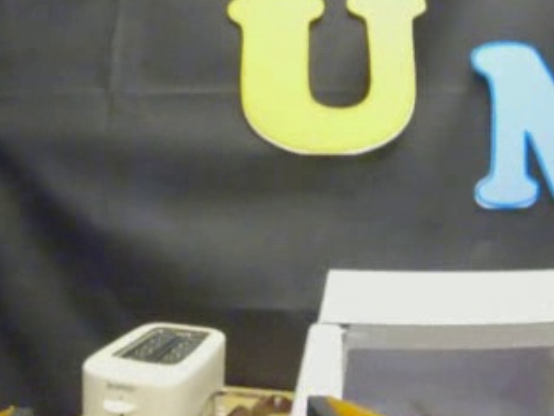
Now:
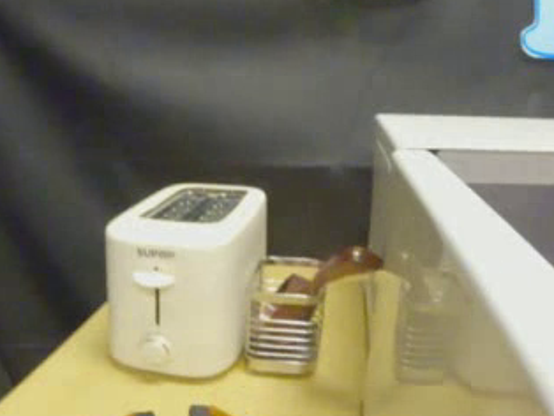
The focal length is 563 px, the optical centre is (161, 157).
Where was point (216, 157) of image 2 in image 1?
[188, 298]
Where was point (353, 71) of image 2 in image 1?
[317, 224]
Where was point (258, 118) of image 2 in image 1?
[228, 264]
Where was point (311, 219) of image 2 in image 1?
[268, 354]
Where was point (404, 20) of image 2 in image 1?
[368, 175]
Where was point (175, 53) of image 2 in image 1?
[158, 200]
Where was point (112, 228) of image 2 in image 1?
[87, 363]
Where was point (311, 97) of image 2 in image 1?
[277, 247]
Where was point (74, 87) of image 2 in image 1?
[69, 224]
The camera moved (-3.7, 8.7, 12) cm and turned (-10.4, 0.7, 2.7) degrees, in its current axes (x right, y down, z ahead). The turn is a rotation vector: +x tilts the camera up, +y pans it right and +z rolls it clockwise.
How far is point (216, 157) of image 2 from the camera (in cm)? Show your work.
Match in image 1: (188, 298)
Lens distortion: too large to triangulate
Estimated depth ≈ 84.1 cm
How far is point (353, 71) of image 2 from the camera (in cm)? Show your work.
Match in image 1: (317, 224)
Lens distortion: too large to triangulate
Estimated depth ≈ 78.9 cm
